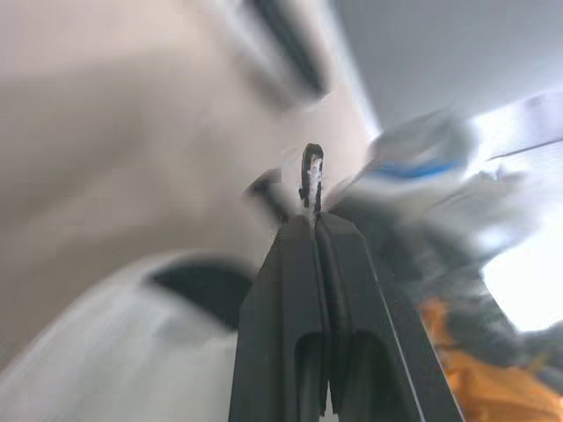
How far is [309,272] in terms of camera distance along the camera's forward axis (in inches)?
2.60

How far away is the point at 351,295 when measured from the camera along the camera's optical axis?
0.061 m

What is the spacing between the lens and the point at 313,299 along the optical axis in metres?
0.061

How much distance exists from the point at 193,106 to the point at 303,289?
5.46 inches

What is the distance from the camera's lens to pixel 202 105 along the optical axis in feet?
0.590

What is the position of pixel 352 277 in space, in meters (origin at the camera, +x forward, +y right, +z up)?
(0.065, 0.013, -0.013)

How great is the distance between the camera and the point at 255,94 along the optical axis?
0.732 feet

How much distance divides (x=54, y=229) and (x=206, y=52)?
131 millimetres

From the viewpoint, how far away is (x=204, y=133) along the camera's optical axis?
0.577 ft

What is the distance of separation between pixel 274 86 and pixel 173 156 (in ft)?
0.384

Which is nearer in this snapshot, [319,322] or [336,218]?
[319,322]

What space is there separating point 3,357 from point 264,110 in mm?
184

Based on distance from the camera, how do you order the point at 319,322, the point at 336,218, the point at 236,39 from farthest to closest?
1. the point at 236,39
2. the point at 336,218
3. the point at 319,322

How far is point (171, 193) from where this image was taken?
0.147 m

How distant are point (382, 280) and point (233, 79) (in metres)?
0.175

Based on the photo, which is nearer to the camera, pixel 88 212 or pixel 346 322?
pixel 346 322

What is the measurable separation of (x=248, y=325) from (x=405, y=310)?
29mm

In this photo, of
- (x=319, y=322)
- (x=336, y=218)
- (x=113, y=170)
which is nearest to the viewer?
(x=319, y=322)

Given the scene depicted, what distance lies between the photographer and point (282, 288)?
0.064 metres

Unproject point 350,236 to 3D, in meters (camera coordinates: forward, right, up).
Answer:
(0.076, 0.015, -0.006)

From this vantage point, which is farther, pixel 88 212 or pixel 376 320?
pixel 88 212

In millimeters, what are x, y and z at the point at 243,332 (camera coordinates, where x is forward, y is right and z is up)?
(61, -7, -22)

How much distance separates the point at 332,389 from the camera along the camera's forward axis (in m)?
0.064
